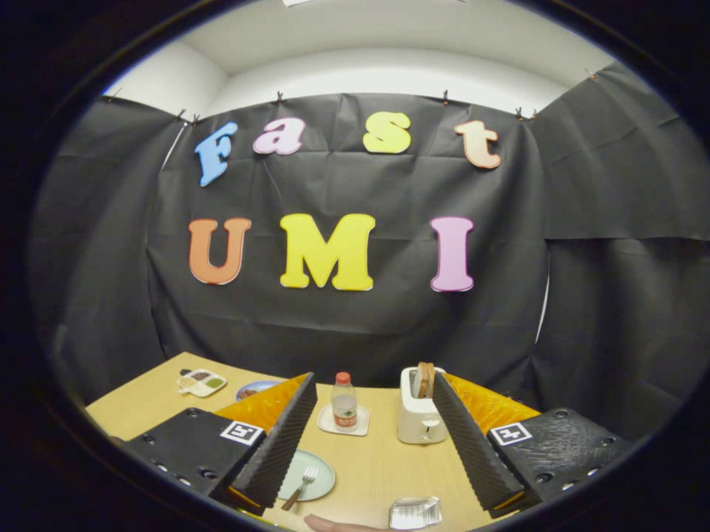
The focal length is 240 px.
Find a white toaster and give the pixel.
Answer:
(419, 416)

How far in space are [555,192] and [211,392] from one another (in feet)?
5.006

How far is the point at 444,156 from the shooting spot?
834 mm

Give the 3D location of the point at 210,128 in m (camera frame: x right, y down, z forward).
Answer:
(-0.851, -0.885, 0.919)

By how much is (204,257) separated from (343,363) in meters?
0.776

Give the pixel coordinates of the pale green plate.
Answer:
(322, 479)

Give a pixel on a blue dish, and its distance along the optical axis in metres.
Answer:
[256,386], 0.642 metres

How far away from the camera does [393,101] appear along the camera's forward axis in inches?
34.30

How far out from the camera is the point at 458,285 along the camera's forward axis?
80.2cm

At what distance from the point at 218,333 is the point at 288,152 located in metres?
0.934

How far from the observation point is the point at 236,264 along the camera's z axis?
34.94 inches

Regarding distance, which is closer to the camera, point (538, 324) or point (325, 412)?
point (325, 412)

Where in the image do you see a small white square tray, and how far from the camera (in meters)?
(328,423), 0.513 meters

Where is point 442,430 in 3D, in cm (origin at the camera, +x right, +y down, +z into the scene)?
(18.1, 41.9, 37.4)

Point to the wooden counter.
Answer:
[373,465]

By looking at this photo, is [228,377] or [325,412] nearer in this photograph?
[325,412]

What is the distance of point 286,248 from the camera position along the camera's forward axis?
879mm

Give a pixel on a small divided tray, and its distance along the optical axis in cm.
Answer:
[202,382], 59.5 cm

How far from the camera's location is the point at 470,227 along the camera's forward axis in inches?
31.58

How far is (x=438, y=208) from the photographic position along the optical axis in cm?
83.0

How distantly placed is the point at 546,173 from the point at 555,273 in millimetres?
506

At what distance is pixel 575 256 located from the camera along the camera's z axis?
0.563m
